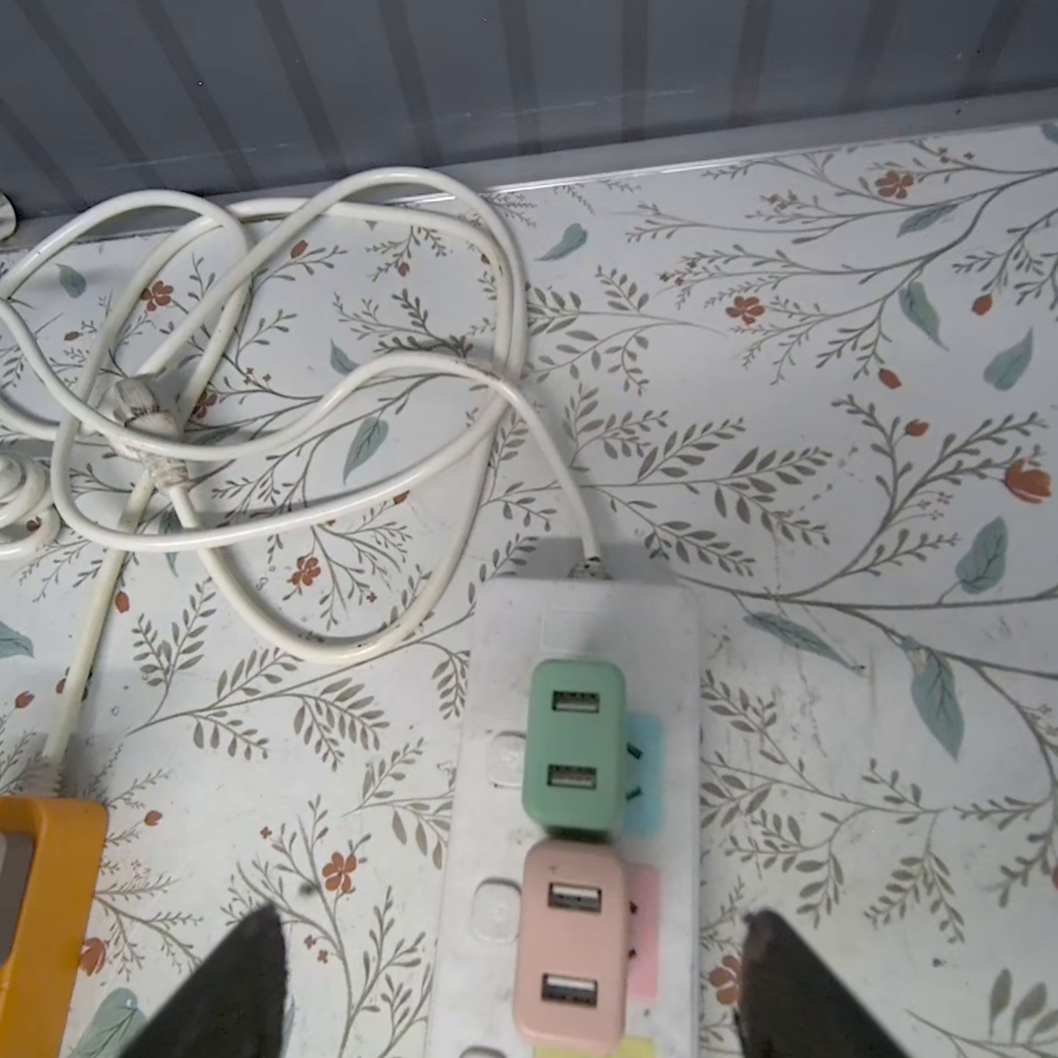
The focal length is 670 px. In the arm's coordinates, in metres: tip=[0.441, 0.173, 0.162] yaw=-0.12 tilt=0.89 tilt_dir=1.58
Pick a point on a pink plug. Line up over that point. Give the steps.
Pink plug: at (570, 944)
Going straight down, the gripper lands at: (554, 919)
Gap right in the image ≈ 0.004 m
Gap up in the image ≈ -0.005 m
Image right, in the arm's axes = (cos(yaw), sin(yaw)) = (cos(-0.12), sin(-0.12)) = (0.993, -0.120)
Image up, in the arm's axes = (-sin(yaw), cos(yaw)) = (0.120, 0.993)
Move = gap right × image right + gap up × image up = 0.004 × (0.993, -0.120) + (-0.005) × (0.120, 0.993) = (0.003, -0.005) m
Goal = tip + move = (0.441, 0.173) + (0.003, -0.005) = (0.444, 0.168) m
Length of the move = √(0.003² + (-0.005)²) = 0.006 m
Lined up before the move (within 0.02 m)? 0.006 < 0.02, so yes
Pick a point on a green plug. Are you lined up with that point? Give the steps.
Green plug: at (575, 746)
Going straight down, the gripper lands at: (554, 919)
Gap right in the image ≈ 0.006 m
Gap up in the image ≈ 0.038 m
Image right, in the arm's axes = (cos(yaw), sin(yaw)) = (cos(-0.12), sin(-0.12)) = (0.993, -0.120)
Image up, in the arm's axes = (-sin(yaw), cos(yaw)) = (0.120, 0.993)
Move = gap right × image right + gap up × image up = 0.006 × (0.993, -0.120) + 0.038 × (0.120, 0.993) = (0.011, 0.037) m
Goal = tip + move = (0.441, 0.173) + (0.011, 0.037) = (0.452, 0.210) m
Length of the move = √(0.011² + 0.037²) = 0.039 m
Lined up (within 0.02 m)? 0.039 ≥ 0.02, so no
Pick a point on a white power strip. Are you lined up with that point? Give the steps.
White power strip: at (491, 809)
Going straight down, the gripper lands at: (554, 919)
Gap right in the image ≈ -0.024 m
Gap up in the image ≈ 0.028 m
Image right, in the arm's axes = (cos(yaw), sin(yaw)) = (cos(-0.12), sin(-0.12)) = (0.993, -0.120)
Image up, in the arm's axes = (-sin(yaw), cos(yaw)) = (0.120, 0.993)
Move = gap right × image right + gap up × image up = -0.024 × (0.993, -0.120) + 0.028 × (0.120, 0.993) = (-0.020, 0.031) m
Goal = tip + move = (0.441, 0.173) + (-0.020, 0.031) = (0.421, 0.204) m
Length of the move = √((-0.020)² + 0.031²) = 0.037 m
Lined up (within 0.02 m)? 0.037 ≥ 0.02, so no
